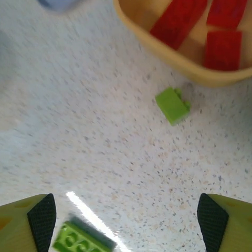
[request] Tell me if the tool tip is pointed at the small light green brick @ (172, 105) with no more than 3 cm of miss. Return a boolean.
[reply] False
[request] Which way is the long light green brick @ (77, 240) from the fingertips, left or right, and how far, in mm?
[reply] 53 mm to the left
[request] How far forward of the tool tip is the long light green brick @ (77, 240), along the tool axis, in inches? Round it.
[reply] 3 in
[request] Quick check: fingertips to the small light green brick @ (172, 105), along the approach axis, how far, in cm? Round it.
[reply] 12 cm
